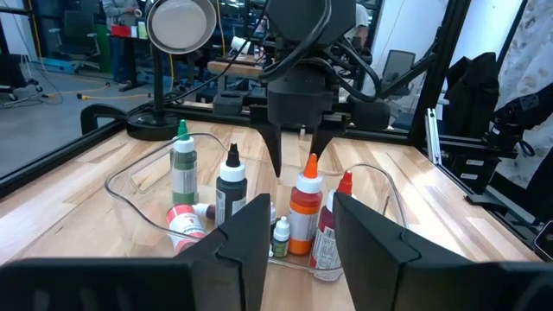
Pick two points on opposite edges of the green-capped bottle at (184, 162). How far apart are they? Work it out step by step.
True span ≈ 3.2 cm
Opposite edges: (171, 162), (196, 162)
Span in the image = 196 − 171 = 25 px
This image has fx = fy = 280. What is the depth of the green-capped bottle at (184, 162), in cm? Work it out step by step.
Depth = focal length × true span ÷ span in the image = 280 × 3.2 ÷ 25 = 35.8 cm
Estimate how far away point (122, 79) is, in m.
4.167
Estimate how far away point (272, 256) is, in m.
0.323
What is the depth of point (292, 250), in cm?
33.3
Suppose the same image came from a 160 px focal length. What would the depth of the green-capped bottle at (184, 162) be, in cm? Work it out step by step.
Depth = focal length × true span ÷ span in the image = 160 × 3.2 ÷ 25 = 20.5 cm
